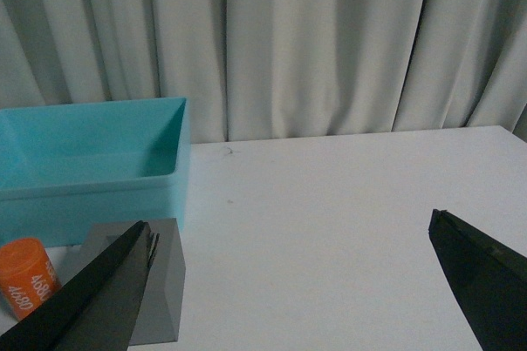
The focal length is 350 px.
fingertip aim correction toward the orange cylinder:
21.3 cm to the left; 18.5 cm down
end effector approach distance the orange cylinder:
13.5 cm
